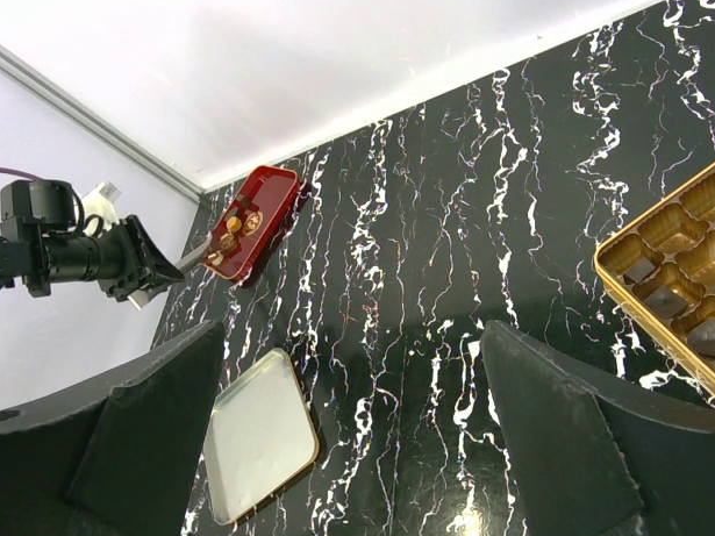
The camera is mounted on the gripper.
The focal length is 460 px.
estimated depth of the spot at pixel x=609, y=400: 80 millimeters
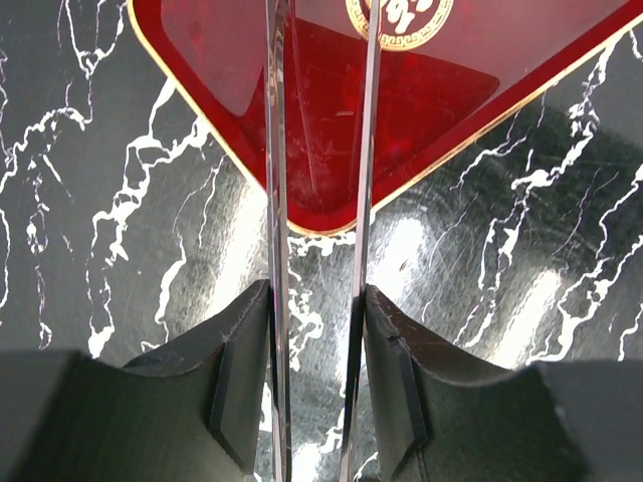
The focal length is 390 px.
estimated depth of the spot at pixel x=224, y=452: 79 millimeters
